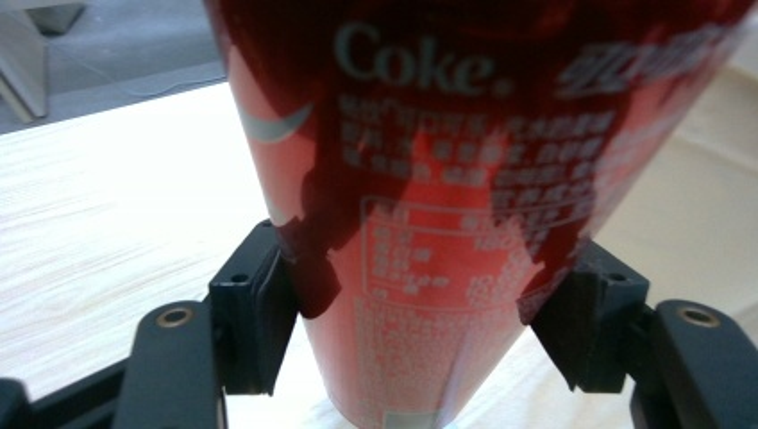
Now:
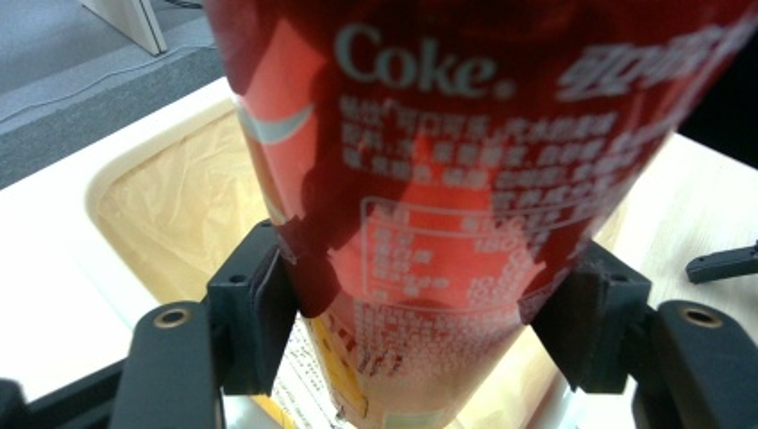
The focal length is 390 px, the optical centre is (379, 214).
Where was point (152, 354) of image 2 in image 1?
on the gripper
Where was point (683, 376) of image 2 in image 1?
on the gripper
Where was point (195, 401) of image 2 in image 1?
on the gripper
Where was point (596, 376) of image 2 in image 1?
on the gripper
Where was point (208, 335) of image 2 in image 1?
on the gripper
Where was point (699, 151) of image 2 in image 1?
out of view
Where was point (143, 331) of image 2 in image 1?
on the gripper
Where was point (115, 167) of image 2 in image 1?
out of view
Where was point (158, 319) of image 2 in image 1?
on the gripper
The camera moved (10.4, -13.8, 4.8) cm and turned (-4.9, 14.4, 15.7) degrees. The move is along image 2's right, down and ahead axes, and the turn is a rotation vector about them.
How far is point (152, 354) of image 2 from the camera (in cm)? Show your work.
Same point in image 1: it moves with the camera, so can't triangulate
Depth by eye ≈ 5.7 cm
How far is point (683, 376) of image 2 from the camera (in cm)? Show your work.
Same point in image 1: it moves with the camera, so can't triangulate
Depth by eye ≈ 5.4 cm
